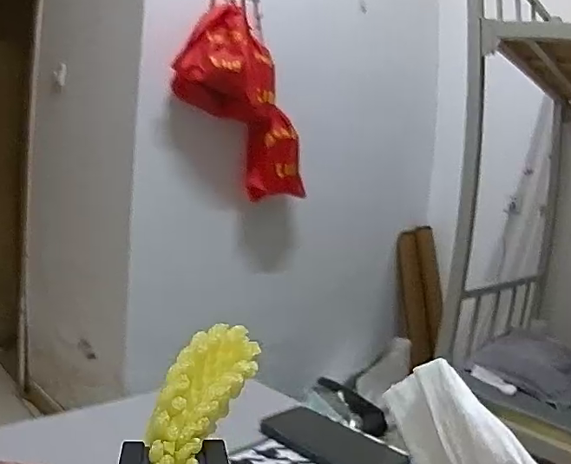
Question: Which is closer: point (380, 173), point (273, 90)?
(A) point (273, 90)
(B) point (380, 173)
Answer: A

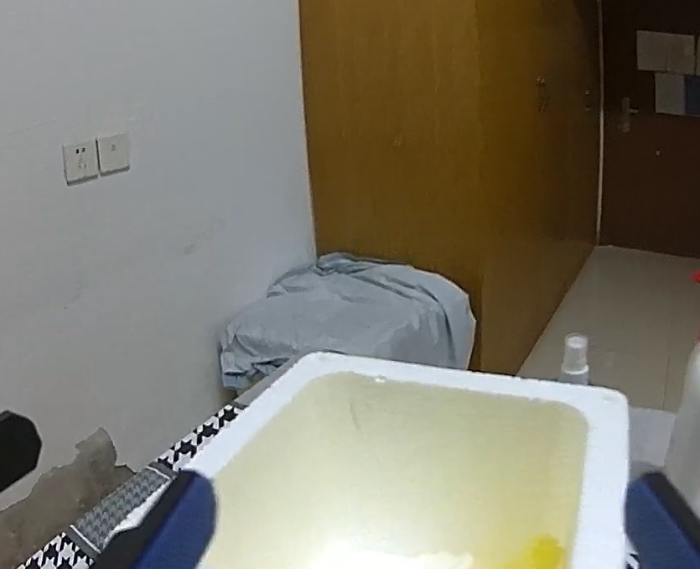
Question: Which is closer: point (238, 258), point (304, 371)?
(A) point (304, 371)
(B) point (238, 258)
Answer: A

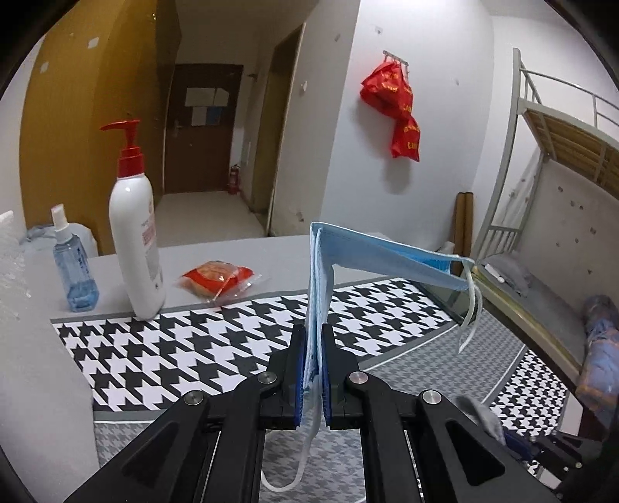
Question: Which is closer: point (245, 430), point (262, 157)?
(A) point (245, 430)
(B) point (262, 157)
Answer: A

